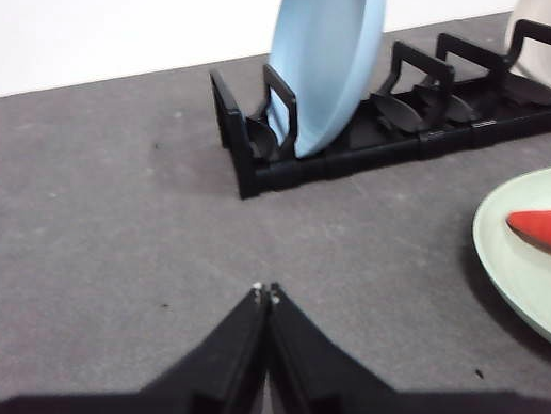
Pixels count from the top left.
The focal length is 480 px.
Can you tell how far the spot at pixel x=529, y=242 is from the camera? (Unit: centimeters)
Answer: 32
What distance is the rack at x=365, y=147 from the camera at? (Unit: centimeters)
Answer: 42
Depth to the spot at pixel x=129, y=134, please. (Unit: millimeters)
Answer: 539
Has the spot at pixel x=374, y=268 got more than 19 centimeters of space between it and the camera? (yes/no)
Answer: Yes
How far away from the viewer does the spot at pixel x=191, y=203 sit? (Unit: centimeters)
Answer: 41
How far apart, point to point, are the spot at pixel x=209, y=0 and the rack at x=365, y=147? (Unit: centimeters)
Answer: 43
